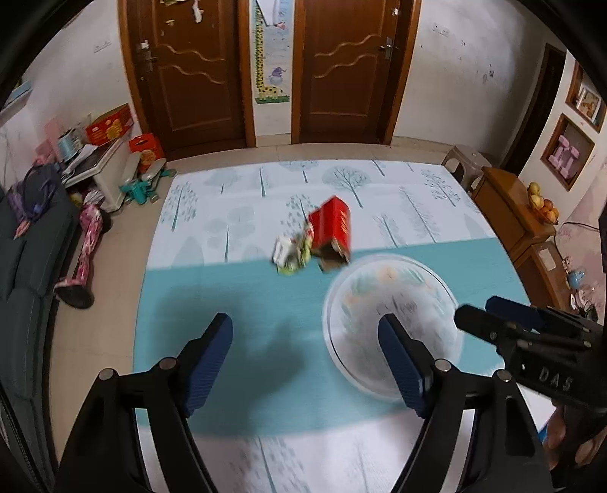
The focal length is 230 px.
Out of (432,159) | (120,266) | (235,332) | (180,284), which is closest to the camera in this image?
(235,332)

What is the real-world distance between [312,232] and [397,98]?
193.4 cm

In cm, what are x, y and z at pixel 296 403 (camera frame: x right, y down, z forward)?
(-0.6, 15.7, 21.7)

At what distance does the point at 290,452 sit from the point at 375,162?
54.1 cm

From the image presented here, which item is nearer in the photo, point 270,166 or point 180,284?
point 180,284

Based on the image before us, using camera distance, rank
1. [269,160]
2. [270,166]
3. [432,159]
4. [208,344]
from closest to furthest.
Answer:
[208,344] → [270,166] → [269,160] → [432,159]

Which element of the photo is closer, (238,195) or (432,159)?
(238,195)

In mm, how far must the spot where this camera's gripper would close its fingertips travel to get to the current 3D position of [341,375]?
150

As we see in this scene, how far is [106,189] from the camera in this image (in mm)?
1097

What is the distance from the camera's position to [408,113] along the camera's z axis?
1654 mm

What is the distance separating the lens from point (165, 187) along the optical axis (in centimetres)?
141.9

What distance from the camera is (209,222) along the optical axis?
356mm

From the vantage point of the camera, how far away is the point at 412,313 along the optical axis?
279 mm

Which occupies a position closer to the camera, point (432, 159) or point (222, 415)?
point (222, 415)

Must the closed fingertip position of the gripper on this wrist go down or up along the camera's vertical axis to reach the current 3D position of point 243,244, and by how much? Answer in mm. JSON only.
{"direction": "up", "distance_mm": 53}

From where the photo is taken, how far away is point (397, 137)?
1.858 meters

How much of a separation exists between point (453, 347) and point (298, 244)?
0.255 meters

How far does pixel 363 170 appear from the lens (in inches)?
17.88

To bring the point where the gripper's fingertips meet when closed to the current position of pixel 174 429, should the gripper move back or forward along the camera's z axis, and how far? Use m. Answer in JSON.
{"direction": "back", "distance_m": 0.086}

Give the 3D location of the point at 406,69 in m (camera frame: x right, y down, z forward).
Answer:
(0.834, -1.493, 1.269)

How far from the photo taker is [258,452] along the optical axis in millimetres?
181

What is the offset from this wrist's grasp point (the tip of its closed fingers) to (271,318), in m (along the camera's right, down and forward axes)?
(-0.036, 0.039, 0.142)

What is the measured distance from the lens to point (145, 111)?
48.58 inches

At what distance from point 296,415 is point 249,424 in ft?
0.170

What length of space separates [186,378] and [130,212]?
1712 mm

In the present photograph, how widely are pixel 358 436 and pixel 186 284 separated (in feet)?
0.942

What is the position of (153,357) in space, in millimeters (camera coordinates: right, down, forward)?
(-188, 126, 232)
